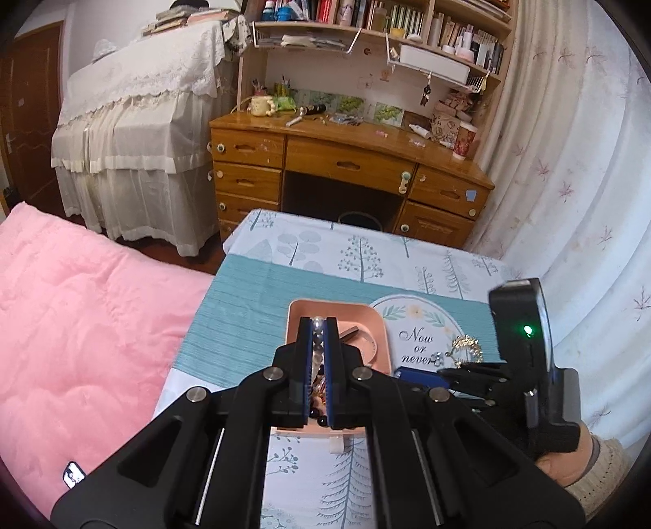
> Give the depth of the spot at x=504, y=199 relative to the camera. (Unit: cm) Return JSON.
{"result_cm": 73.4}
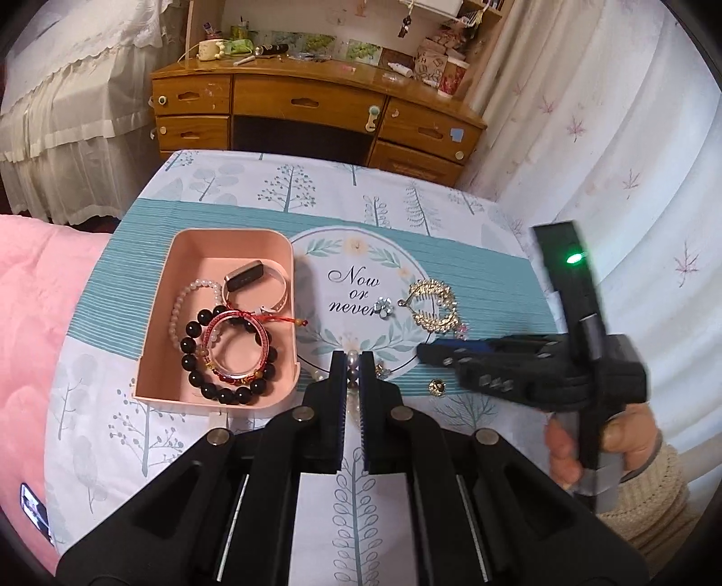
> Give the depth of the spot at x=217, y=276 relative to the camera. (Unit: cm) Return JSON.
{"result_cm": 27.5}
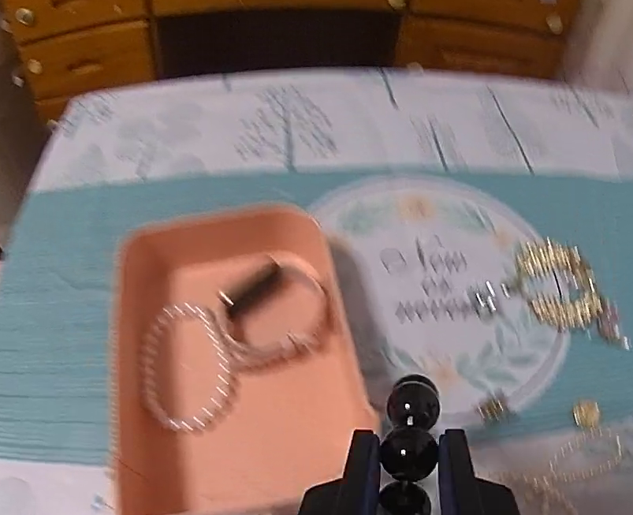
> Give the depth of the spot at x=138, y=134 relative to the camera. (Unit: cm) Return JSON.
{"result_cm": 43.1}
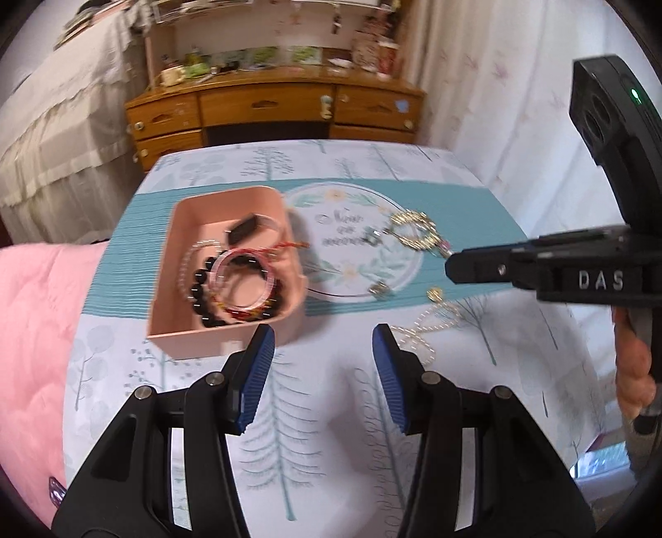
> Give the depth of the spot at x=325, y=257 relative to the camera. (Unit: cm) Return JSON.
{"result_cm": 28.0}
